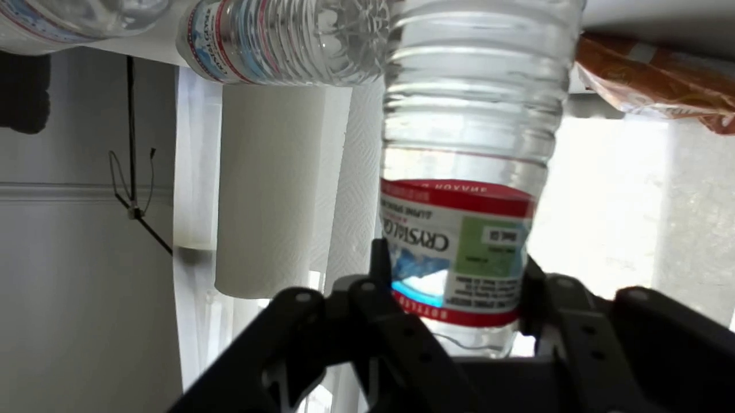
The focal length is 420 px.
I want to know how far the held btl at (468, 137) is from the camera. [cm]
12 cm
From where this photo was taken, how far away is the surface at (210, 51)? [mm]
282 mm
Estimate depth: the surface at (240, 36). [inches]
10 in
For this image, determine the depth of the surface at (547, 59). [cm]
12 cm
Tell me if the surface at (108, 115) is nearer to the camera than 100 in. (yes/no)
Yes
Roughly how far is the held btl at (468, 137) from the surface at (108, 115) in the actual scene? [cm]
198 cm
